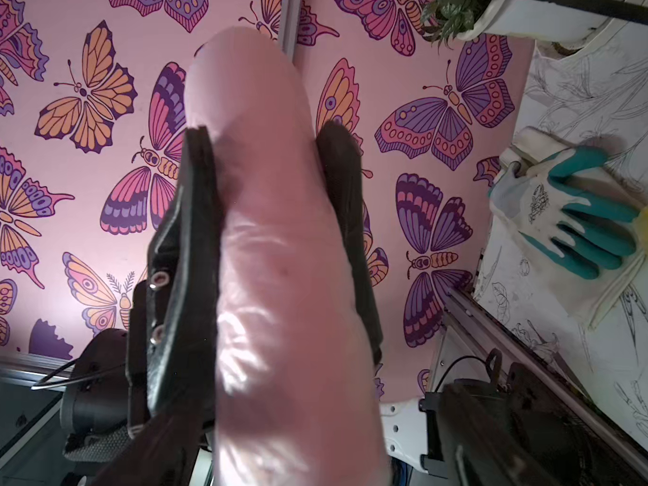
1. How much left-right adjustment before the fingers are lined up with the teal-fingered glove (cm)?
26.7 cm to the right.
2. how far do the fingers have to go forward to get to the teal-fingered glove
(Unit: cm)
26.9 cm.
